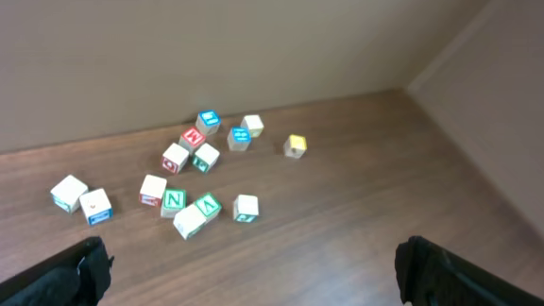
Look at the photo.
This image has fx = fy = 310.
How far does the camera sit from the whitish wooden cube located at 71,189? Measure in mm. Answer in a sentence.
The whitish wooden cube located at 71,189 sits 385 millimetres from the camera.

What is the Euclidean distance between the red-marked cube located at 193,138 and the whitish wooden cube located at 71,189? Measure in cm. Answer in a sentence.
The whitish wooden cube located at 71,189 lies at a distance from the red-marked cube located at 193,138 of about 18.5 centimetres.

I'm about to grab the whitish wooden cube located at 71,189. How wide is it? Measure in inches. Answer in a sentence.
The real-world width of the whitish wooden cube located at 71,189 is close to 1.3 inches.

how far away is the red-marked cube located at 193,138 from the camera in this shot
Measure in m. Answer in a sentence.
Seen from the camera, the red-marked cube located at 193,138 lies at a depth of 0.497 metres.

